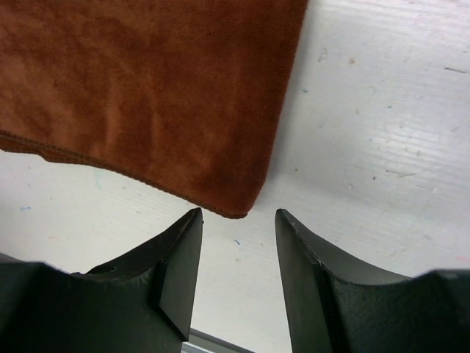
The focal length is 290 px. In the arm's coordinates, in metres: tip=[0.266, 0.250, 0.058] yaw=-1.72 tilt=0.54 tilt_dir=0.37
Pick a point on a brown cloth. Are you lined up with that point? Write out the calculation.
Brown cloth: at (160, 92)
Where the gripper would land: (257, 184)
Offset right in the image ~ -0.060 m
Offset up in the image ~ 0.055 m
Image right, in the arm's axes = (cos(yaw), sin(yaw)) = (cos(-1.72), sin(-1.72)) = (-0.149, -0.989)
Image up, in the arm's axes = (-sin(yaw), cos(yaw)) = (0.989, -0.149)
Move = offset right * image right + offset up * image up = -0.060 * (-0.149, -0.989) + 0.055 * (0.989, -0.149) = (0.063, 0.051) m
New position = tip + move = (0.266, 0.250) + (0.063, 0.051) = (0.329, 0.301) m
Length of the move = sqrt(0.063**2 + 0.051**2) = 0.081 m
Lined up (within 0.02 m)? 0.081 >= 0.02, so no
